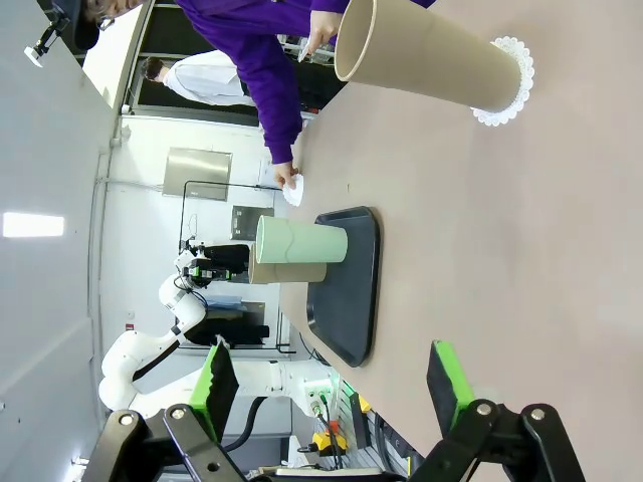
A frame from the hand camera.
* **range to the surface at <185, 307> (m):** 1.136
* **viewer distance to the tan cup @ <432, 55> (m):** 0.242
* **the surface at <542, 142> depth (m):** 0.261
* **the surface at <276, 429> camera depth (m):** 4.380
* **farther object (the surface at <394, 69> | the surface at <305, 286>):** surface at <305, 286>
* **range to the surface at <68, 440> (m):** 2.537
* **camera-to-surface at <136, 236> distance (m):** 3.915
